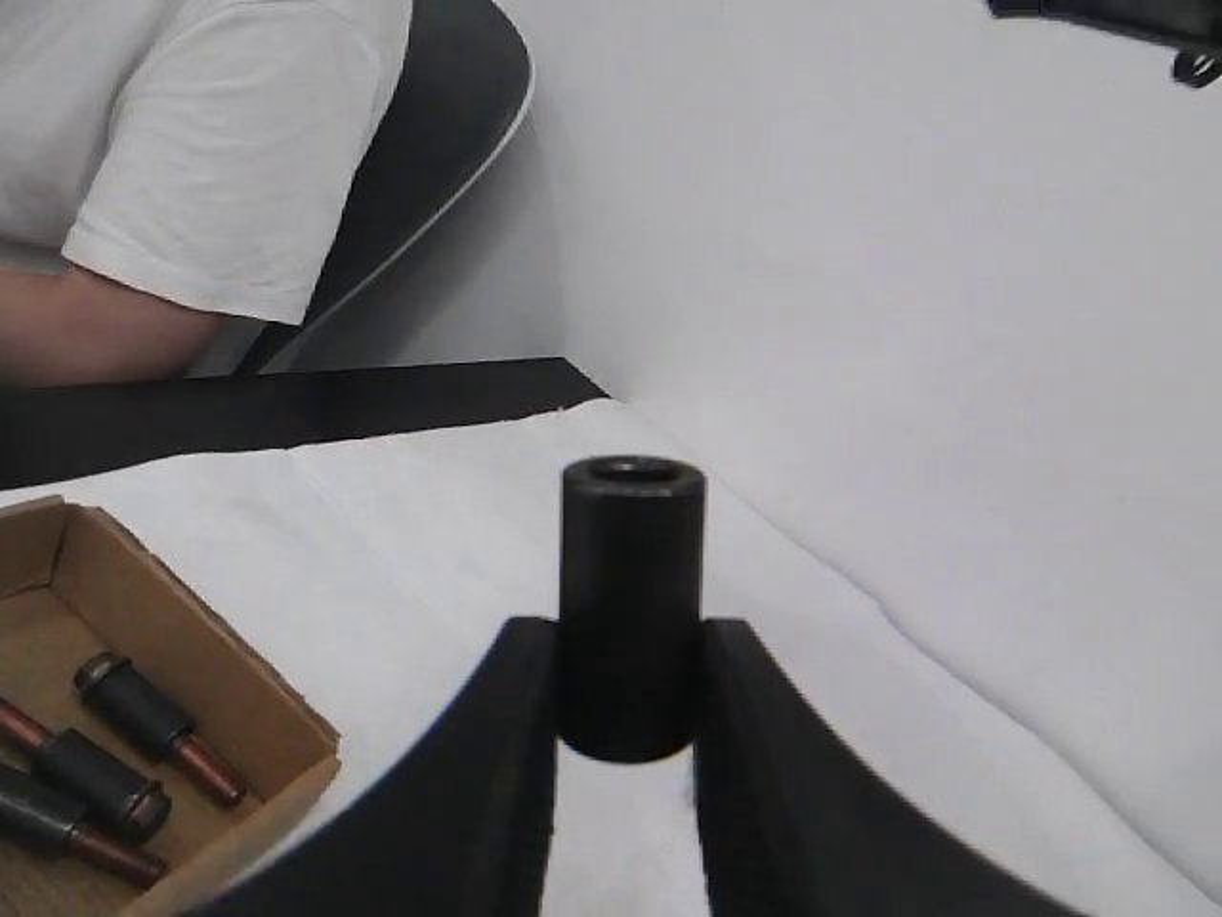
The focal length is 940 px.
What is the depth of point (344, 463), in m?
0.55
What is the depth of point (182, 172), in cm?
52.4
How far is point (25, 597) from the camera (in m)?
0.37
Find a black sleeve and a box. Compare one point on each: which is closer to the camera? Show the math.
Black sleeve: at (631, 602), depth ≈ 10.7 cm
Box: at (212, 660), depth ≈ 34.9 cm
Depths: 10.7 < 34.9
Closer to the camera: black sleeve
